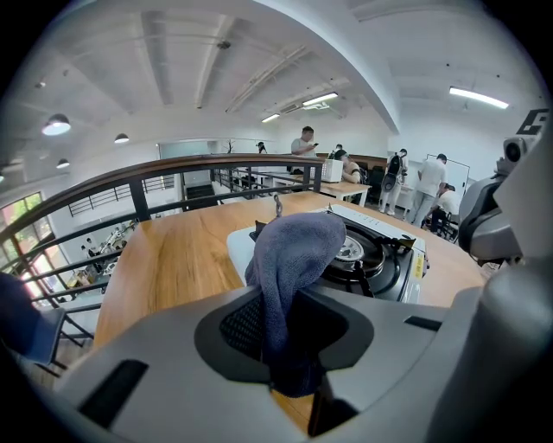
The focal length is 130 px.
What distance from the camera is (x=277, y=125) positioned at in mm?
6149

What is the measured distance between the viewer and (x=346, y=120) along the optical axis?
3.570 metres

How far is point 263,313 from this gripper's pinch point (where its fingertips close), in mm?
37

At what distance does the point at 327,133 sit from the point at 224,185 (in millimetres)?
4275

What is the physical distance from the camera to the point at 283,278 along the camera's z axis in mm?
87

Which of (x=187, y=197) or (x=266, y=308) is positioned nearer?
(x=266, y=308)

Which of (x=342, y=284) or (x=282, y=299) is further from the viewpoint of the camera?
(x=342, y=284)

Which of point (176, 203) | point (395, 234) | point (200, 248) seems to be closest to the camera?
point (395, 234)

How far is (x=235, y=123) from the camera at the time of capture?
5.108 m

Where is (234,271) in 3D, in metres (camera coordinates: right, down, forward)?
(-0.085, 0.098, 0.243)

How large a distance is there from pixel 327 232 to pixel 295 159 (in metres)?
0.900

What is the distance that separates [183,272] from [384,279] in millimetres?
341

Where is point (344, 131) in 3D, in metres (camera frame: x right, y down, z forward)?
(2.351, -3.156, 3.790)

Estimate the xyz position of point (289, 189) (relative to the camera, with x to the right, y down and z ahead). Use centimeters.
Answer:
(9.5, -24.9, 98.1)

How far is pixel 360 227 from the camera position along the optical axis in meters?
0.248

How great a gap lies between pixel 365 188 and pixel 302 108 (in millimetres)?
3932

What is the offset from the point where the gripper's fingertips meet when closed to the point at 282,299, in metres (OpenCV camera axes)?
(-0.004, 0.000, -0.028)

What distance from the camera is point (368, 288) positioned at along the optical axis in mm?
110

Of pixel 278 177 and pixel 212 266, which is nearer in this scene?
pixel 212 266

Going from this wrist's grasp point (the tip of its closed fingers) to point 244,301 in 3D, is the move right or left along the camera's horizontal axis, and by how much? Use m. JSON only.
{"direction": "left", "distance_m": 0.028}

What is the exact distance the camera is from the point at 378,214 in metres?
0.561

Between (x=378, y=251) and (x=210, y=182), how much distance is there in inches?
272.74

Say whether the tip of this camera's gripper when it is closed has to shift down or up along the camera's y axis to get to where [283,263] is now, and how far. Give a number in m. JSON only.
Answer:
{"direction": "up", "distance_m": 0.023}

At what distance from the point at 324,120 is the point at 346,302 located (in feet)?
19.575

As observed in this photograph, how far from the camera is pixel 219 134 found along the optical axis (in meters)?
5.007

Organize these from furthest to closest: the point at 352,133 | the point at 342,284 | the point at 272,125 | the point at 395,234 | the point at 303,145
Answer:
the point at 272,125, the point at 352,133, the point at 303,145, the point at 395,234, the point at 342,284

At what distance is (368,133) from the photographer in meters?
3.200
